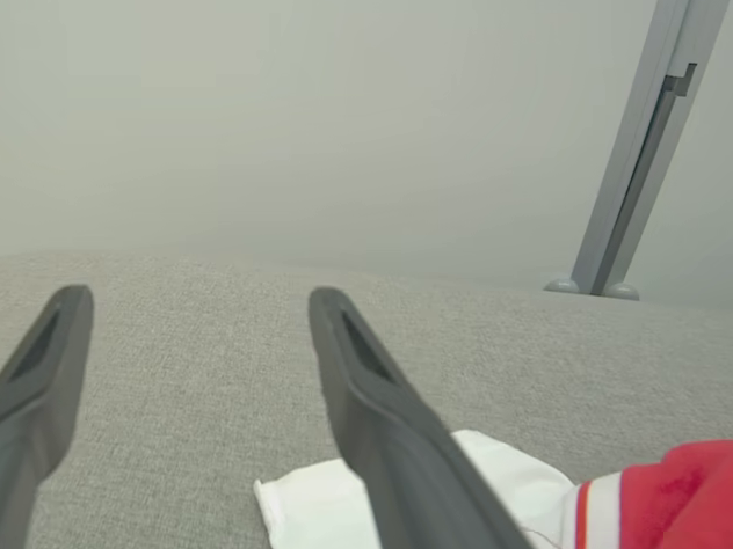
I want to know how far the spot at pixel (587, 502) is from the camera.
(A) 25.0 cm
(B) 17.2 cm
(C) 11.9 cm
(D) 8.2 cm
A
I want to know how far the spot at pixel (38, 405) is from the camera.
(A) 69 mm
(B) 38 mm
A
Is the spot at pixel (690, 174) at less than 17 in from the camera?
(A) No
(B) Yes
A
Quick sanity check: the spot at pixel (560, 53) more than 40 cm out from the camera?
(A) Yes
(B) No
A
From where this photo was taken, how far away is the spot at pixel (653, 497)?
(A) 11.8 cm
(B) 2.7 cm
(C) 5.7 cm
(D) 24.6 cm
D
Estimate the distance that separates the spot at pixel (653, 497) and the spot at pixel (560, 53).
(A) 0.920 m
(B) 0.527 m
B
